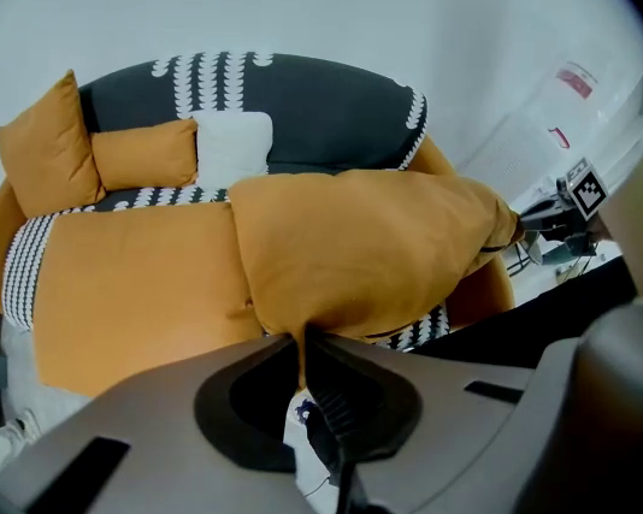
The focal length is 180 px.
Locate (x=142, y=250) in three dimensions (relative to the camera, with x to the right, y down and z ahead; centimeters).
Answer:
(-28.4, -0.5, 21.1)

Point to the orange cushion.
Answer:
(361, 252)

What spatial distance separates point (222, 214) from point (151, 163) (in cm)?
31.8

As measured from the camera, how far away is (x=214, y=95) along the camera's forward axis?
30.6cm

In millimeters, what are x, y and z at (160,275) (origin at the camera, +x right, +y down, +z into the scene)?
(-234, 31, 208)

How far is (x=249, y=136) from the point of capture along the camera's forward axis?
38.6cm

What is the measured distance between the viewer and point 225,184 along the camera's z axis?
16.44 inches

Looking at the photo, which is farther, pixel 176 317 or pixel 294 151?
pixel 294 151

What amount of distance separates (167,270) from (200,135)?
1.191 feet

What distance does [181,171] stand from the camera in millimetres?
361

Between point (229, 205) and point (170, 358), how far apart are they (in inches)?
9.87

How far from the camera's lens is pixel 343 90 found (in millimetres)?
383

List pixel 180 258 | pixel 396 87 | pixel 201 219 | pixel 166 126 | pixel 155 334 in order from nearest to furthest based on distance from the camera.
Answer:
pixel 155 334, pixel 180 258, pixel 201 219, pixel 166 126, pixel 396 87

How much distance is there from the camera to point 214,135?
0.348m

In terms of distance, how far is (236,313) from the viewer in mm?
220

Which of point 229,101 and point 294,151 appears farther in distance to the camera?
point 294,151

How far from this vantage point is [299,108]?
1.299ft

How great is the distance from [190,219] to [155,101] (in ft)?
1.279
